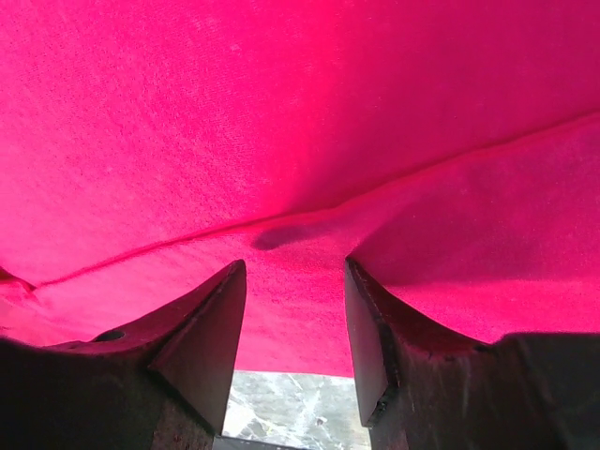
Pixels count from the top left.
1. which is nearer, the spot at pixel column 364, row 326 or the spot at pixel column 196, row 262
The spot at pixel column 364, row 326
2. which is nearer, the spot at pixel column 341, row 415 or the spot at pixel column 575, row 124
The spot at pixel column 575, row 124
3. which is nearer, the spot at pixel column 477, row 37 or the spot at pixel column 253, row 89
The spot at pixel column 477, row 37
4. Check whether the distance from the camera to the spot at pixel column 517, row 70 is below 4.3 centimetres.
No
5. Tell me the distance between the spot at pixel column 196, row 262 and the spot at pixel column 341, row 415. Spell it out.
Seventeen centimetres
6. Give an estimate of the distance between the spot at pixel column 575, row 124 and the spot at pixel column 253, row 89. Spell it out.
Eight centimetres
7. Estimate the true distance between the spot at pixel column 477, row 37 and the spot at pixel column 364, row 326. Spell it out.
Seven centimetres
